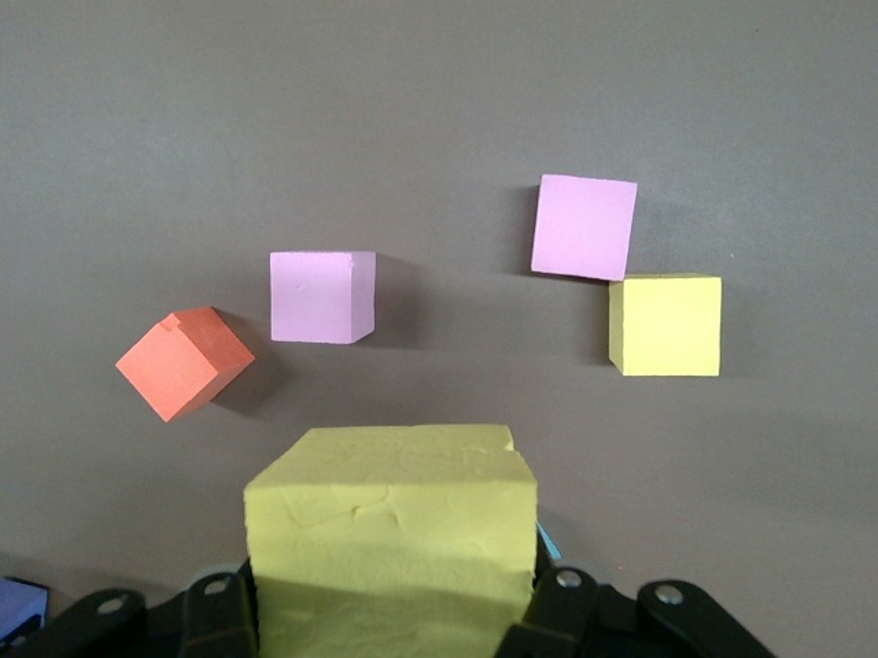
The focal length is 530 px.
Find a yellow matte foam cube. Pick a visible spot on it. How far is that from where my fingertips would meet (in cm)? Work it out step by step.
Where the fingertips would meet: at (406, 524), depth ≈ 16.4 cm
Yellow matte foam cube: at (391, 535), depth ≈ 11.1 cm
Forward = object depth - fingertip depth = 11.1 - 16.4 = -5.3 cm
Right of the fingertips ≈ 0.0 cm
Down from the fingertips ≈ -1.7 cm
Distance = √(forward² + right² + down²) = √((-5.3)² + 0.0² + (-1.7)²) = 5.6 cm
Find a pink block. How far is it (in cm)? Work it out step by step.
Position in the image: (583, 213)
Opposite edges: (578, 275), (589, 178)
Span in the image = √((589 - 578)² + (275 - 178)²) = 98 px
Actual span ≈ 6.0 cm
Depth = focal length × actual span / span in the image = 530 × 6.0 / 98 = 32.4 cm
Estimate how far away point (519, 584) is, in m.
0.112
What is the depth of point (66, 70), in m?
0.430
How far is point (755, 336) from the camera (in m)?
0.383
